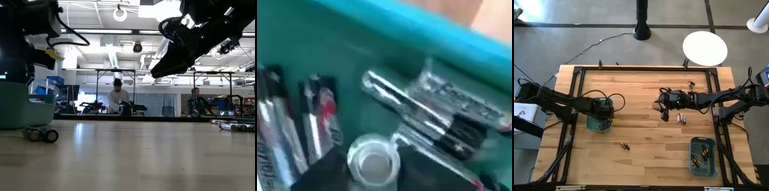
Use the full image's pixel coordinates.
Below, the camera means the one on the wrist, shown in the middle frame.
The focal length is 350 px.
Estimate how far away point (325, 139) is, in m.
0.13
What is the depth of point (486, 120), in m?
0.12
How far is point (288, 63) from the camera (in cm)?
13.9
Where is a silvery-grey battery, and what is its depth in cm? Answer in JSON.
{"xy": [373, 162], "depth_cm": 9.5}
